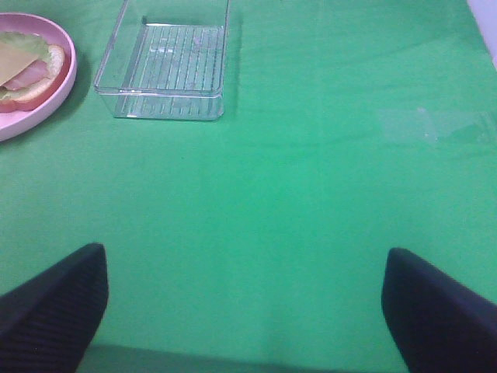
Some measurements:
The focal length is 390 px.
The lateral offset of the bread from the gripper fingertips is 230 millimetres left.
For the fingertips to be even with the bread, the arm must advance 322 millimetres.
